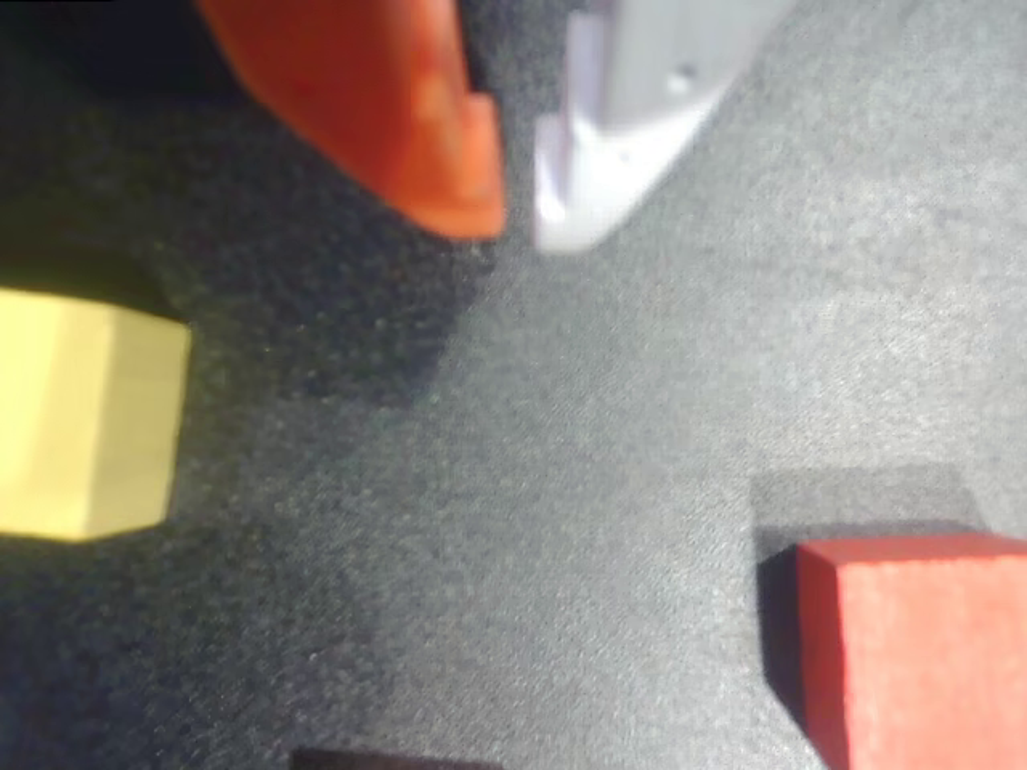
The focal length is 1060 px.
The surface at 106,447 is 3cm above the work surface.
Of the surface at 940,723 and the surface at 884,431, the surface at 940,723 is higher.
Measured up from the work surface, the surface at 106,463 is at 3cm.
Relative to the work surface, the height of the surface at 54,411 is 3cm.
